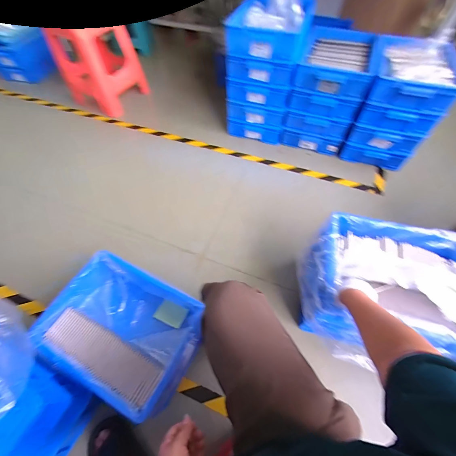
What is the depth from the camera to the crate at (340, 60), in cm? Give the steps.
Edges: (301, 54), (374, 69)
Physical size parallel to the image plane: about 33.4 cm
Apparent size = sqrt((374 - 301)^2 + (69 - 54)^2) = 75 px
Focal length: about 240 px
Depth = focal length * physical size / apparent size = 240 * 33.4 / 75 = 106.9 cm
